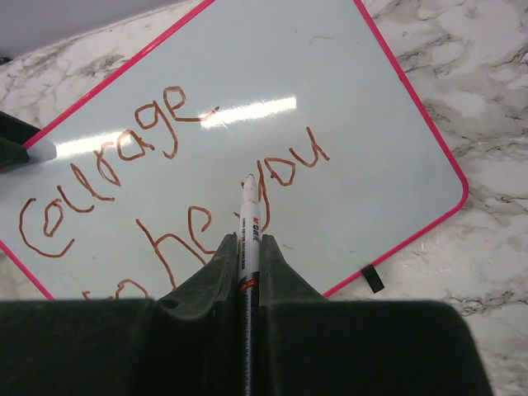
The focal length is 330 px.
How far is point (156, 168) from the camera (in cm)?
31.0
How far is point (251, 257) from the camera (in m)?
0.110
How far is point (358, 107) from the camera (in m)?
0.301
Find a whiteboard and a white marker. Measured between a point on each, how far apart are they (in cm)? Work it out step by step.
Whiteboard: pixel (286, 92), depth ≈ 29.8 cm
White marker: pixel (250, 212), depth ≈ 15.4 cm
Gap in the image plane ≈ 10.8 cm
Depth gap = 29.8 - 15.4 = 14.4 cm
Distance = √(gap in the image plane² + depth gap²) = √(10.8² + 14.4²) = 18.0 cm
